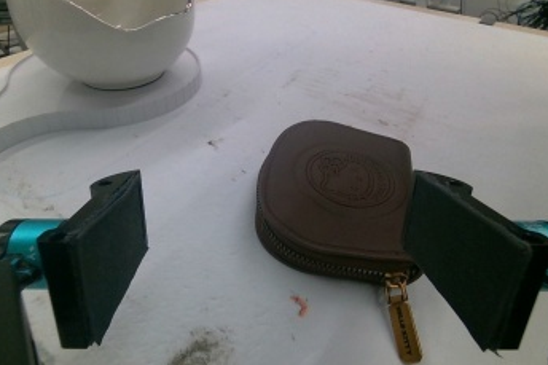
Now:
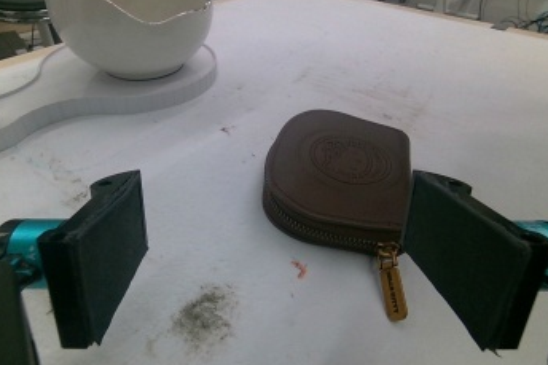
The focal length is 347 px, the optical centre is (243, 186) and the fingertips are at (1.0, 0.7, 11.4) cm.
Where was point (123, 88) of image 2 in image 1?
[100, 99]
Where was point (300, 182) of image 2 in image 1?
[296, 206]
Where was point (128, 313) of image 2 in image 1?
out of view
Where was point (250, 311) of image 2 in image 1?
[248, 360]
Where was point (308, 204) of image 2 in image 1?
[307, 233]
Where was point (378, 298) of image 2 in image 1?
[389, 337]
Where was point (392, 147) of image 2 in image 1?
[393, 161]
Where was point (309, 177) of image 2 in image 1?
[306, 200]
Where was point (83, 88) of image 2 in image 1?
[55, 101]
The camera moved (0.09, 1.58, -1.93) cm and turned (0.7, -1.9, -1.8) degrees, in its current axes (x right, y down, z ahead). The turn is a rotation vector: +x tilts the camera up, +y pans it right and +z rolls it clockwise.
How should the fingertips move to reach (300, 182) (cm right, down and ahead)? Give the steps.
Match in image 1: (296, 206)
Lens distortion: small
With the camera's turn undone = (296, 206) rotated by (-0.7, 1.9, 1.8) degrees = (307, 212)
Shift in y = 212 - 182 = 30 px
Pixels from centre = 212 - 186 = 26 px
Depth = (focal length * move down - pixels from centre * move ahead) / shift = (347 * 1.58 - 26 * (-1.93)) / 30 = (548.26 - (-50.18)) / 30 = 598.44 / 30 = 19.9 cm
Right of the camera = (x - centre x) * depth / focal length = (300 - 243) * 19.9 / 347 = 3.3 cm
Down from the camera = (y - centre y) * depth / focal length = (182 - 186) * 19.9 / 347 = -0.2 cm
Offset = (right, down, depth) - fingertips = (3.3, -0.2, 19.9) - (1.0, 0.7, 11.4) = (2.3, -0.9, 8.5) cm
Between the fingers? no
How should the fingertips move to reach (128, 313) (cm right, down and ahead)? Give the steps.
Match in image 1: out of view, so can't triangulate
Depth by eye ~ 15.9 cm
Right of the camera = (x - centre x) * depth / focal length = (128 - 243) * 15.9 / 347 = -5.3 cm
Down from the camera = (y - centre y) * depth / focal length = (313 - 186) * 15.9 / 347 = 5.8 cm
Offset = (right, down, depth) - fingertips = (-5.3, 5.8, 15.9) - (1.0, 0.7, 11.4) = (-6.3, 5.1, 4.5) cm
Between the fingers? no
